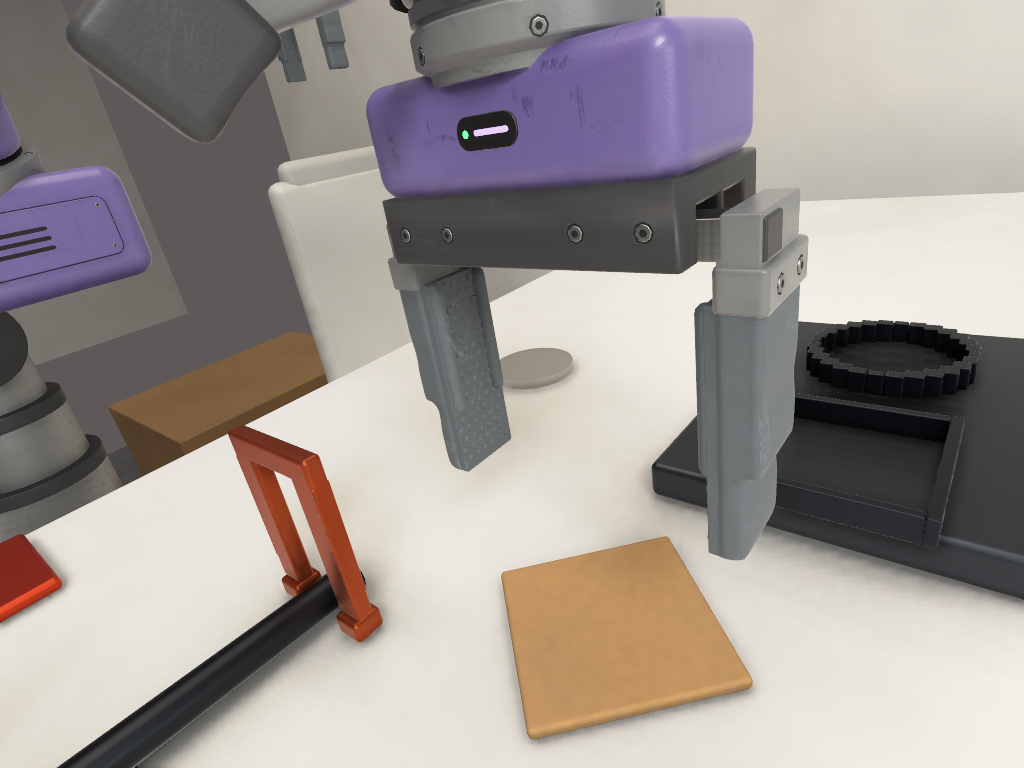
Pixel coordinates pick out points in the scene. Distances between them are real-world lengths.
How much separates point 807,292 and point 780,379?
456mm

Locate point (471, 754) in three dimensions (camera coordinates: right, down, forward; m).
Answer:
(-0.014, 0.125, 0.198)

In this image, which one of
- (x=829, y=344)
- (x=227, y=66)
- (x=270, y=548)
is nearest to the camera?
(x=227, y=66)

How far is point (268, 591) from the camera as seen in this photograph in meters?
0.29

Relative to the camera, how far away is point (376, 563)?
0.29 meters

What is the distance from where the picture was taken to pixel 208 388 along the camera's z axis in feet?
4.98

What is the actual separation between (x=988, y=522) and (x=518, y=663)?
19.1 centimetres

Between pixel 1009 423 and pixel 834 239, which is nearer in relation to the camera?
pixel 1009 423

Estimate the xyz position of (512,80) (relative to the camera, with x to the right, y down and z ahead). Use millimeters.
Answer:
(0, -68, 132)

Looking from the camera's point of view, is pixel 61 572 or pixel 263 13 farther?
pixel 61 572

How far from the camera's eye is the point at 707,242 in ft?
0.43

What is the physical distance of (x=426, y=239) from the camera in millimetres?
172

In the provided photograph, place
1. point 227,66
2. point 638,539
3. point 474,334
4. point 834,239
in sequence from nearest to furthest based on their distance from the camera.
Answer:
point 227,66
point 474,334
point 638,539
point 834,239

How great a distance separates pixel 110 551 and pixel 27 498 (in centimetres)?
38.1

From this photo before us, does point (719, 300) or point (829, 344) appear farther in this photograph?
point (829, 344)

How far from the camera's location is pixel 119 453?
7.411 feet

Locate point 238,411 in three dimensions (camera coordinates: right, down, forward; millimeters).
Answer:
(-627, 63, 1346)

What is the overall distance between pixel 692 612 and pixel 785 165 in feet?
3.58

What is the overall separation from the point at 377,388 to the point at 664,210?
16.08 inches

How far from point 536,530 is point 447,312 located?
0.14m

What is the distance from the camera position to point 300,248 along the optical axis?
41.73 inches

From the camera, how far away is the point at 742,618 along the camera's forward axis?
0.23m

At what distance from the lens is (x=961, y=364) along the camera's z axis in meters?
0.32
